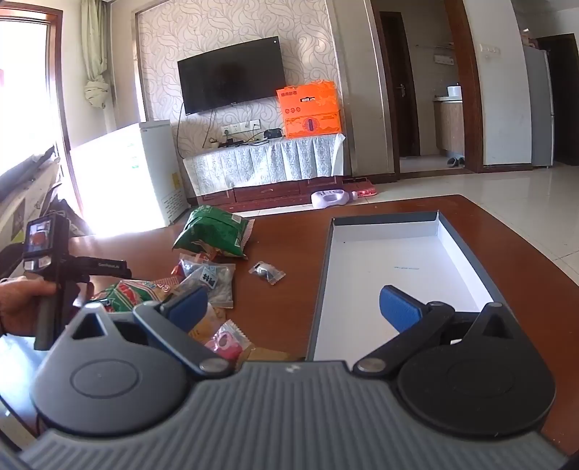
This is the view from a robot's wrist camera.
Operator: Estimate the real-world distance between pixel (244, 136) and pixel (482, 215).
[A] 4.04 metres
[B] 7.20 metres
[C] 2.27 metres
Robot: C
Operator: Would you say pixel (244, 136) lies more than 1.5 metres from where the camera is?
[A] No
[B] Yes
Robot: B
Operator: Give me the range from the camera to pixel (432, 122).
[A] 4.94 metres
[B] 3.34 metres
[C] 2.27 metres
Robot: B
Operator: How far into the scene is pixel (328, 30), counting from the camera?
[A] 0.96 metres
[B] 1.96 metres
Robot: B
